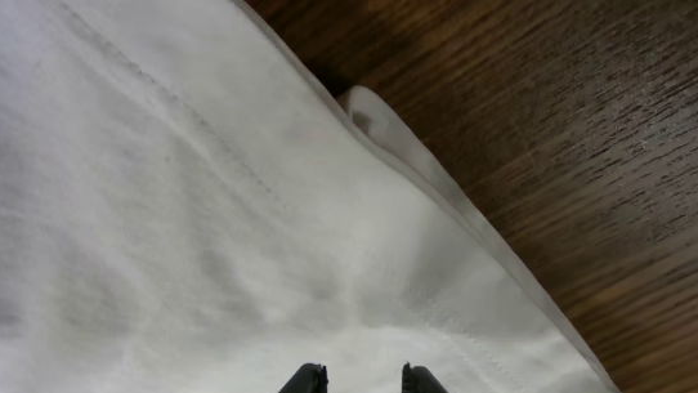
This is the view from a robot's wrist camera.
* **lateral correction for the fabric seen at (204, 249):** left
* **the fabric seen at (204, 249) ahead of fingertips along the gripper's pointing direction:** 0.9 inches
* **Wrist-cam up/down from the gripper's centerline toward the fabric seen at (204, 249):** up
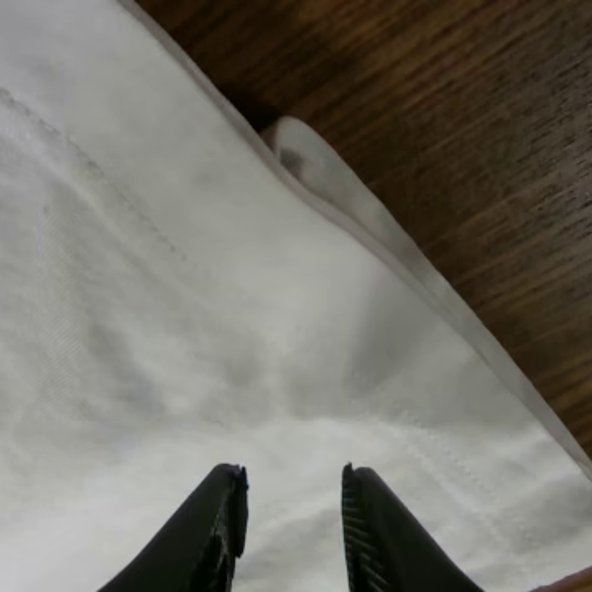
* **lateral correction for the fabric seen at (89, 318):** left
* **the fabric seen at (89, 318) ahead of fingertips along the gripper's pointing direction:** 0.9 inches
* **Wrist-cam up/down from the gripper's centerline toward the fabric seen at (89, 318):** up
